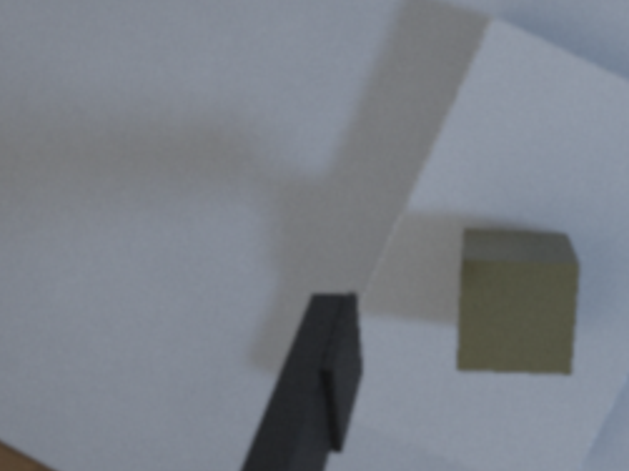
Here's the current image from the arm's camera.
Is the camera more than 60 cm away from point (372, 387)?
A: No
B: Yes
A
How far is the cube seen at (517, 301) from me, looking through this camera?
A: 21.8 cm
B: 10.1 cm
A
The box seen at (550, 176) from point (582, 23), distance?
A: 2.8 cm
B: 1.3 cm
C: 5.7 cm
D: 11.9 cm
C
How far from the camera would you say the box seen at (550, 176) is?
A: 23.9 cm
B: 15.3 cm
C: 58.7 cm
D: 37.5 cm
A
